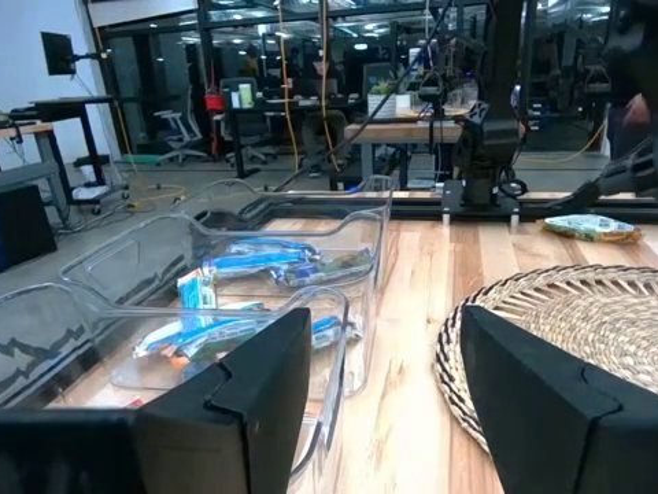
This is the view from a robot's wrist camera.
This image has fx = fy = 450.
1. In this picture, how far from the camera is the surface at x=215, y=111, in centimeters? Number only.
459.9
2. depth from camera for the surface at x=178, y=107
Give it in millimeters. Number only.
4951
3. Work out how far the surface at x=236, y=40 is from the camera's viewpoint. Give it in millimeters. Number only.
4391
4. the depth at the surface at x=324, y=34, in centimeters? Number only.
402.6
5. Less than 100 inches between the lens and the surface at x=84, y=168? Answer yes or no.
No.
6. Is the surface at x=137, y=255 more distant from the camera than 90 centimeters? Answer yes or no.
No.
